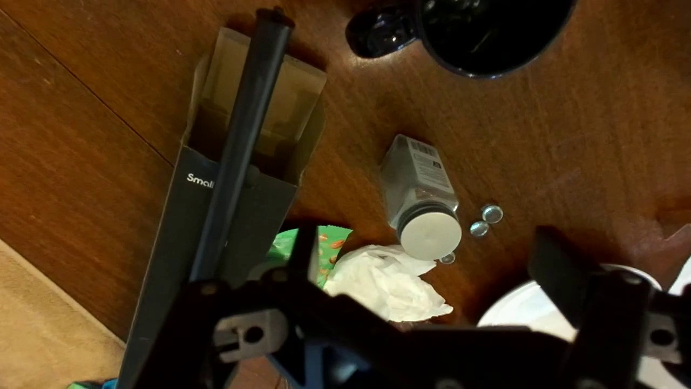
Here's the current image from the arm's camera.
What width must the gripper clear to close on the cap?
0.042 m

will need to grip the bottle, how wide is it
0.053 m

